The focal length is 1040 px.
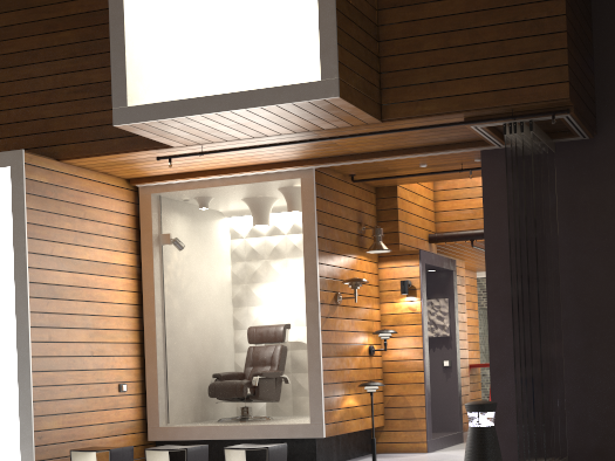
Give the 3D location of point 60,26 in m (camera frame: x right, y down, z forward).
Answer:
(-2.29, -1.89, 10.35)

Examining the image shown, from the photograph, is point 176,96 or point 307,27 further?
point 307,27

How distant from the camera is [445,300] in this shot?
12865 millimetres

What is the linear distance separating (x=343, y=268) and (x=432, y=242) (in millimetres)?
2177

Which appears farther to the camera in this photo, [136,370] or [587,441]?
[136,370]

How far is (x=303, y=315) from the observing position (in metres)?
12.2

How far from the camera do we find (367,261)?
11640 millimetres

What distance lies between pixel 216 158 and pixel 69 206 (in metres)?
1.46

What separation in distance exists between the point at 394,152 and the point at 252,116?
188cm

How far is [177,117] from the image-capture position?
8.60 metres

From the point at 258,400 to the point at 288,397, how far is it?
35.0 inches

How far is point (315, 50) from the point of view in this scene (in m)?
10.1

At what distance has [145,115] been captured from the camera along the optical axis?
8733 millimetres

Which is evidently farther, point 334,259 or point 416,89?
point 334,259

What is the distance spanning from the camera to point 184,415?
11.4 m

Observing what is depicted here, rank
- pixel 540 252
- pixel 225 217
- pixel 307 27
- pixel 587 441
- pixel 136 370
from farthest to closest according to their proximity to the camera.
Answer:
1. pixel 225 217
2. pixel 136 370
3. pixel 307 27
4. pixel 587 441
5. pixel 540 252

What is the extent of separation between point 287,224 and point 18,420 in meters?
4.16

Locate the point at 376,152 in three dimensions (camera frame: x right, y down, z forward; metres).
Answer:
(0.67, -0.74, 10.06)

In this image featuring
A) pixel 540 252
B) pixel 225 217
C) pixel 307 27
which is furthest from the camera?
pixel 225 217

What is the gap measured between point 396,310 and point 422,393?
996mm

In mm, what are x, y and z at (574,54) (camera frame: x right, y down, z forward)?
(2201, -1455, 8580)

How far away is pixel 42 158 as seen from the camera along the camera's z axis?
10005 mm

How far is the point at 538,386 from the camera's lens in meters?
8.47
